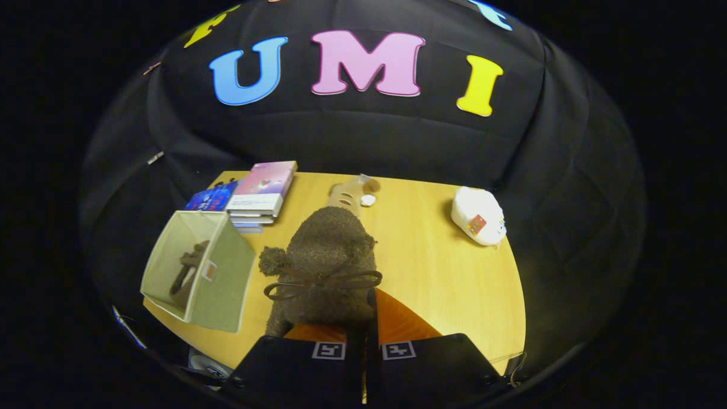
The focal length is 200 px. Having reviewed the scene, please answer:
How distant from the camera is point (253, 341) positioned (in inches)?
10.63

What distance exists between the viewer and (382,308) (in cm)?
10.5

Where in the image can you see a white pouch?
(479, 216)

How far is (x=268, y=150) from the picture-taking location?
2.368 ft

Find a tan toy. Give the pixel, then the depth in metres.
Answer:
(351,191), 0.542 metres

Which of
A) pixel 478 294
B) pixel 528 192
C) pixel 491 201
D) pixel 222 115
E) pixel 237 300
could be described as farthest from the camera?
pixel 528 192

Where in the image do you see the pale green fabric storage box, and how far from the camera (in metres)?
(220,283), 0.272 metres

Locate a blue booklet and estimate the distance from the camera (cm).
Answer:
(212, 198), 50.7 cm

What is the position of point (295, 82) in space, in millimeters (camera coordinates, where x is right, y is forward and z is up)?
(-228, 502, 470)

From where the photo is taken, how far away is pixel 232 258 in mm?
331

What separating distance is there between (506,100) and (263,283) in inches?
41.12

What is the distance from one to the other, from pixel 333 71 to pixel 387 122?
10.95 inches

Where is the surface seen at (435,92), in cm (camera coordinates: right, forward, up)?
(23.8, 52.6, 43.3)

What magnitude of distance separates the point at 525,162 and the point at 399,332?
3.229 feet

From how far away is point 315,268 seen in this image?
5.23 inches

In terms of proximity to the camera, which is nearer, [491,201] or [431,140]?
[491,201]

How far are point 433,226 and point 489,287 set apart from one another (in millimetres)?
251

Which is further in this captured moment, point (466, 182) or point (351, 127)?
point (466, 182)

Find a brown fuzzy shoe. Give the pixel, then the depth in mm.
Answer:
(328,253), 143 mm

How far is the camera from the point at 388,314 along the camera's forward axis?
97 mm

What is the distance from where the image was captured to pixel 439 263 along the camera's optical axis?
1.419ft

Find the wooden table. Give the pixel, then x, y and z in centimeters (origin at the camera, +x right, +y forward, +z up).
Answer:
(445, 277), at (19.2, 40.3, -19.6)

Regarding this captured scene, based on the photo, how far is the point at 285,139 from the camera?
68.1 centimetres
